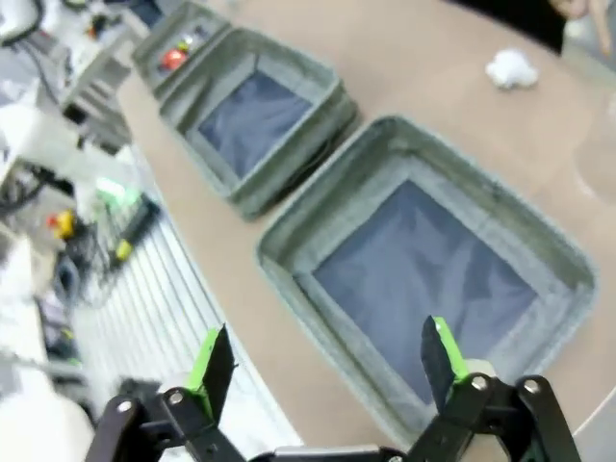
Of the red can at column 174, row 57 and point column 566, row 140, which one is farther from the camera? the red can at column 174, row 57
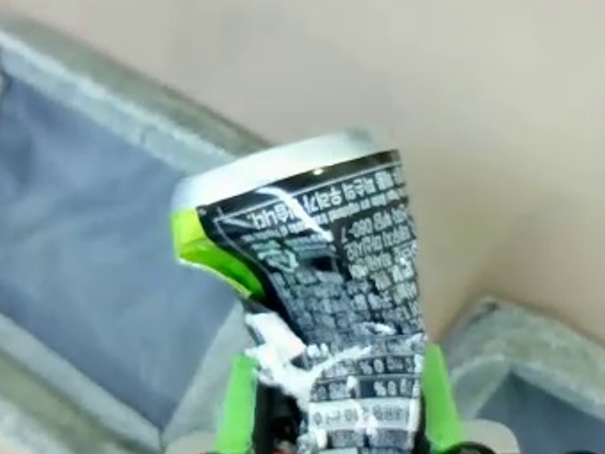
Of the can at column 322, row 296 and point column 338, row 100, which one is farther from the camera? point column 338, row 100
